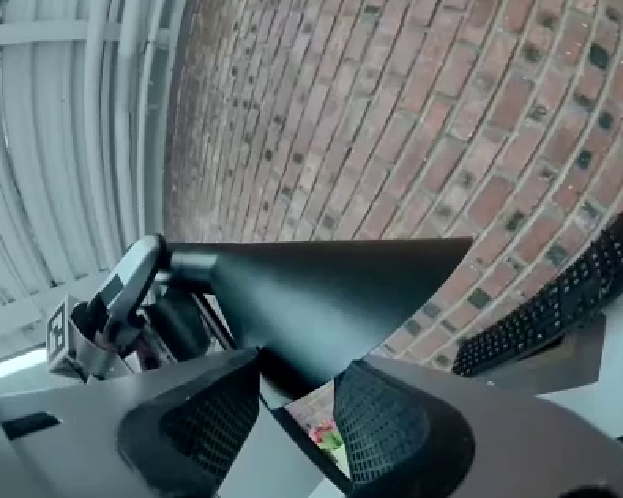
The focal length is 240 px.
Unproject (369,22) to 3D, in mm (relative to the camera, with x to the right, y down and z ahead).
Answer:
(139, -508, 405)

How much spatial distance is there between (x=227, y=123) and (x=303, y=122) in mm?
375

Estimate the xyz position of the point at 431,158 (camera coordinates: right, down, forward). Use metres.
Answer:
(0.247, -0.184, 0.444)

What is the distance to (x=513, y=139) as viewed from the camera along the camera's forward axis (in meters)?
0.34

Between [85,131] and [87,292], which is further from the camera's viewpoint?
[87,292]

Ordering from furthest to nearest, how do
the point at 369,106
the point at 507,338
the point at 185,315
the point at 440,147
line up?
the point at 369,106 > the point at 440,147 > the point at 507,338 > the point at 185,315

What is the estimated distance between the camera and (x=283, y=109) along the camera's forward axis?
24.75 inches

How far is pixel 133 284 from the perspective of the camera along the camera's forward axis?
17.1 centimetres

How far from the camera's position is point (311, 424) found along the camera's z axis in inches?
40.90

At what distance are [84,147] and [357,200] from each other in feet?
5.57

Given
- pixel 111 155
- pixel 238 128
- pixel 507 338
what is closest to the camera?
pixel 507 338

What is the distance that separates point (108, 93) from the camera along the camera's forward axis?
2.711 feet

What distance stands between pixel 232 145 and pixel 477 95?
30.47 inches

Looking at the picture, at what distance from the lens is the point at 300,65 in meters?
0.55

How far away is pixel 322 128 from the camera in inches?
22.64

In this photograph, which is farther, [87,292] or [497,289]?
[87,292]

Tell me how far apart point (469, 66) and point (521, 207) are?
0.28 m

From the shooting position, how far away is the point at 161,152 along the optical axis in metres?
1.27

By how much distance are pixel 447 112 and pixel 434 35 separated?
165 millimetres

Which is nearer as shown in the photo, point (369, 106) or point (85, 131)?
point (369, 106)

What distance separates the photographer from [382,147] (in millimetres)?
500

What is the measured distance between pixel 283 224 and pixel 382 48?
1.844ft

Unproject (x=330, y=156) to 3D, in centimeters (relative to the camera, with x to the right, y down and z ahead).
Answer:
(5.0, -23.7, 58.7)
